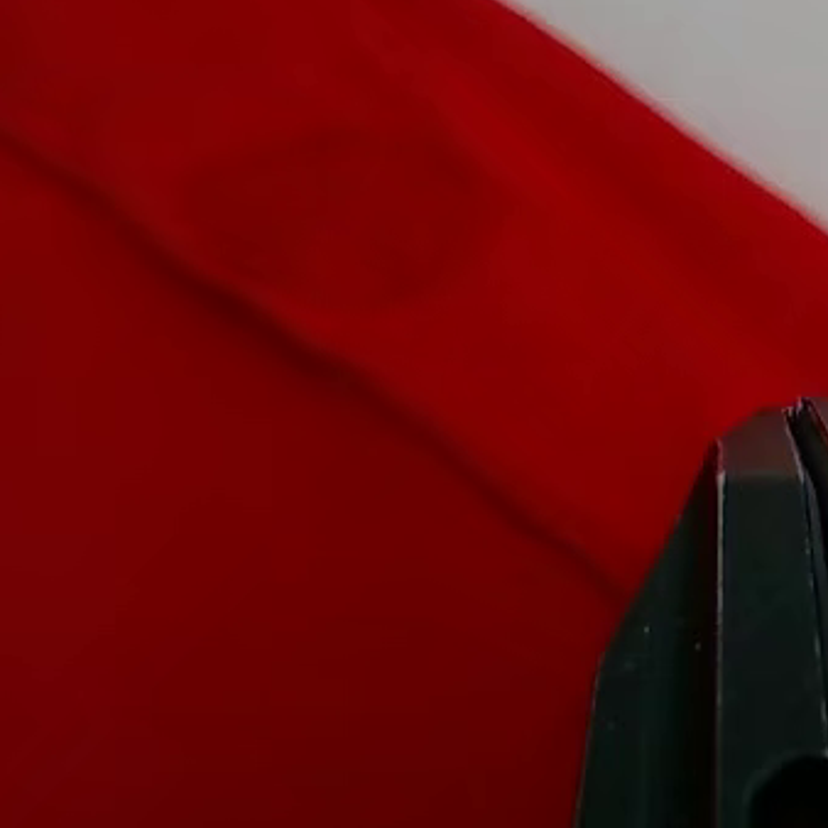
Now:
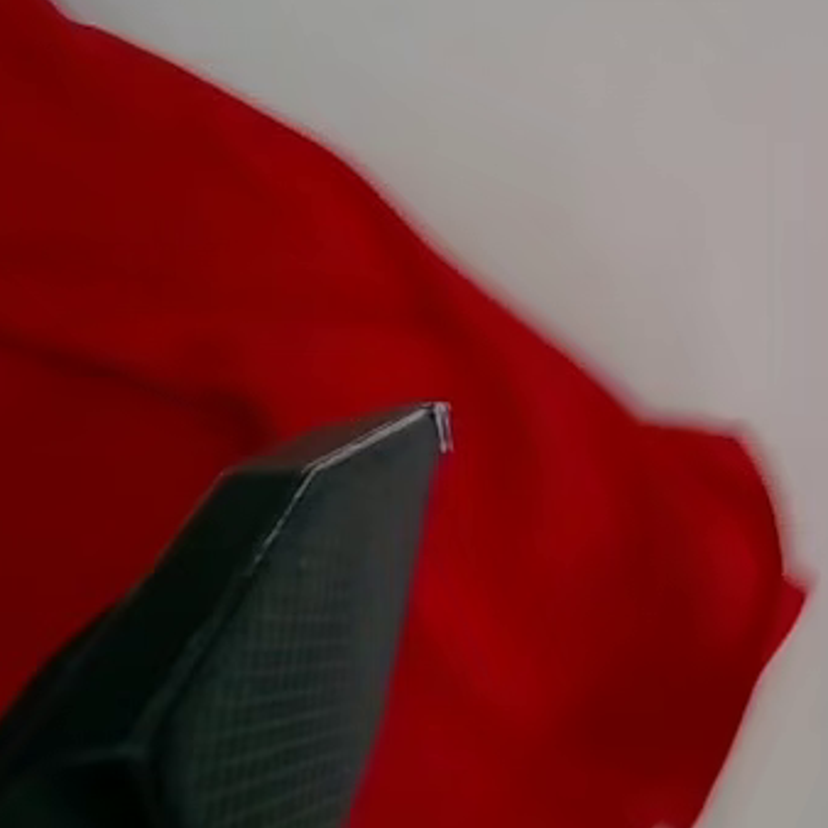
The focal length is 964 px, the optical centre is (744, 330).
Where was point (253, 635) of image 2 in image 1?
on the gripper
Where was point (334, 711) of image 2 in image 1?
on the gripper
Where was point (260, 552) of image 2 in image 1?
on the gripper
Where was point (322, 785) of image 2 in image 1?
on the gripper
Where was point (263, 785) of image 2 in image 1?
on the gripper
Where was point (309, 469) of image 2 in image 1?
on the gripper
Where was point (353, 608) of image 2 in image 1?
on the gripper
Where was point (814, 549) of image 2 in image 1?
out of view
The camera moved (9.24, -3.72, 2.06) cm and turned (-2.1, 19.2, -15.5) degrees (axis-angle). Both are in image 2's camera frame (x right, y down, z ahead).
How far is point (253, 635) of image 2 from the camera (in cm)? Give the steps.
Match in image 1: it moves with the camera, so can't triangulate
Depth by eye ≈ 6.2 cm
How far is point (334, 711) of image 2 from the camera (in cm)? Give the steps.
Match in image 1: it moves with the camera, so can't triangulate
Depth by eye ≈ 7.3 cm
